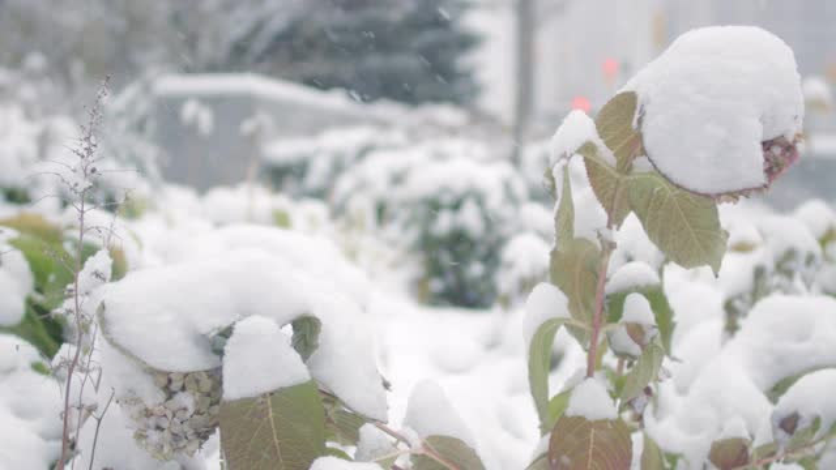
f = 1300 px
Prompt: What is the distance between the camera and the plant stem @ column 600, row 295? Report lengths in cm.
Response: 113.4 cm

Prompt: How far off is the snow cap on shrub @ column 721, row 110 from whoever took this picture? Report lengths in cm.
Response: 100.0 cm

Prompt: If I'm looking through this camera, how far away is the green leaf @ column 542, row 368? Report lengths in cm.
Response: 114.7 cm

